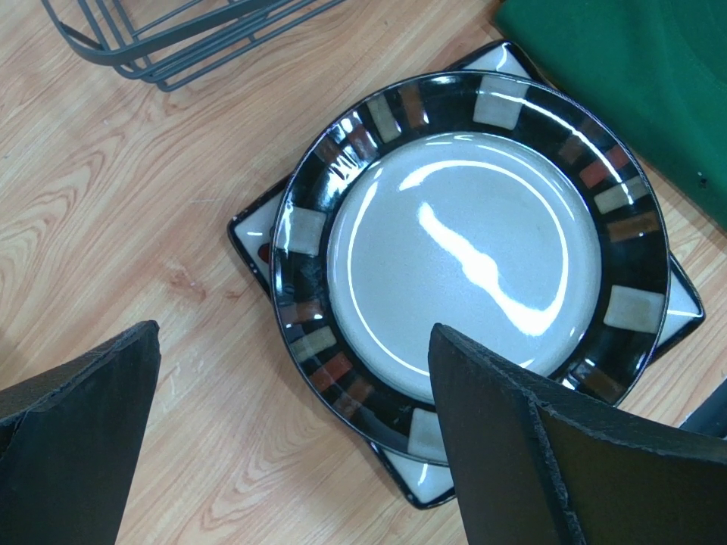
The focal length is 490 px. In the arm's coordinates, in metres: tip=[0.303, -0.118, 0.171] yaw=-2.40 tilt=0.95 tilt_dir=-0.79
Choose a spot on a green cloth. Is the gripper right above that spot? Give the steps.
Green cloth: at (661, 61)
Going straight down, the gripper lands at: (306, 327)
Error right in the image ≈ 0.205 m
Error up in the image ≈ 0.156 m
Image right, in the arm's axes = (cos(yaw), sin(yaw)) = (cos(-2.40), sin(-2.40)) = (-0.737, -0.675)
Image up, in the arm's axes = (-sin(yaw), cos(yaw)) = (0.675, -0.737)
Move = error right · image right + error up · image up = 0.205 · (-0.737, -0.675) + 0.156 · (0.675, -0.737) = (-0.046, -0.253) m
Target = tip + move = (0.303, -0.118) + (-0.046, -0.253) = (0.257, -0.371) m
Length of the move = √((-0.046)² + (-0.253)²) = 0.257 m
Lined up (within 0.02 m)? 0.257 ≥ 0.02, so no
